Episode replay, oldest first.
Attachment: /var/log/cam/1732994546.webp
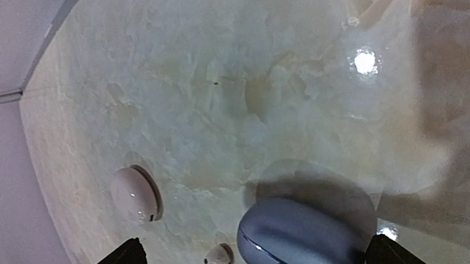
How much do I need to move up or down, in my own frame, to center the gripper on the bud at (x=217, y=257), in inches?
2.5 down
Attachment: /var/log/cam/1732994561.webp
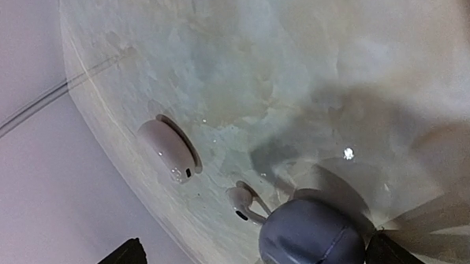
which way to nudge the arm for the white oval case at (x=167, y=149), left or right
left
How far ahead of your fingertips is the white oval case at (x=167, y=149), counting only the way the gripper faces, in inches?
2.9
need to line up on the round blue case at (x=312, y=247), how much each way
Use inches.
0.8 to the right, then 0.2 up
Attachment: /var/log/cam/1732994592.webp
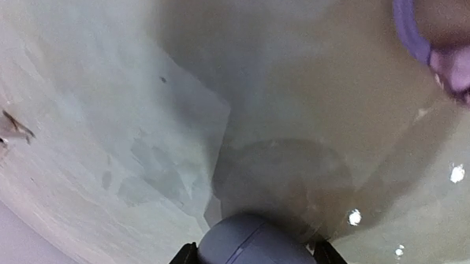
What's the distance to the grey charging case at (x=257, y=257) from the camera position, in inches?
2.9
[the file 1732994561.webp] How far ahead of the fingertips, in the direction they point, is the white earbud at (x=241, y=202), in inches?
2.0
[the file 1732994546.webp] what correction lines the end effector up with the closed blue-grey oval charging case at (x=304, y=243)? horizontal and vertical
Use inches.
0.7 to the right, then 0.0 up
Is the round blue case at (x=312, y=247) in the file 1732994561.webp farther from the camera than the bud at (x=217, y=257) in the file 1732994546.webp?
no
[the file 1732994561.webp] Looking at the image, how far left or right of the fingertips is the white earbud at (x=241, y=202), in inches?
0.3 to the left
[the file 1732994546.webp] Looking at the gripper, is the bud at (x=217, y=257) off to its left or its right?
left
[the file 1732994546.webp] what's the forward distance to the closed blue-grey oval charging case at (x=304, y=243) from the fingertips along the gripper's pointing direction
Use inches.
0.2
